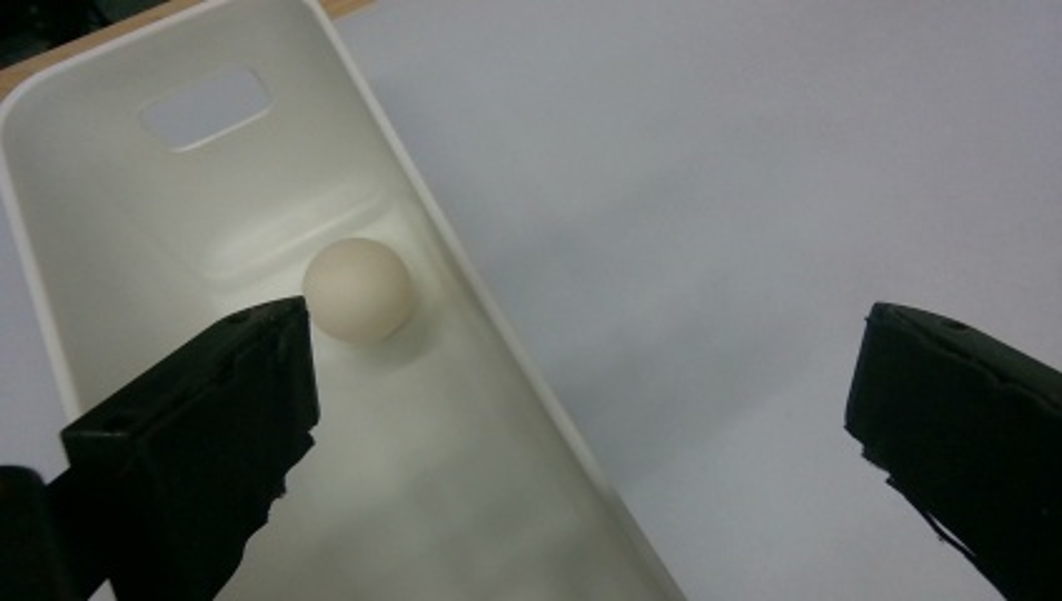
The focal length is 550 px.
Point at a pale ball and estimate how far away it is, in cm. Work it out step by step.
Location: (361, 291)
Edges: (336, 244), (383, 338)
Size in the image = sqrt((383 - 336)^2 + (338 - 244)^2) = 105 px
Actual size: about 3.5 cm
Depth = focal length * actual size / size in the image = 550 * 3.5 / 105 = 18.3 cm
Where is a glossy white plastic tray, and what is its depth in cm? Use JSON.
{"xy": [151, 251], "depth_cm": 20.1}
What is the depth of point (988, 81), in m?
0.256
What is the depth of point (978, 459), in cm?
6.6
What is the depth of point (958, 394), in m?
0.068
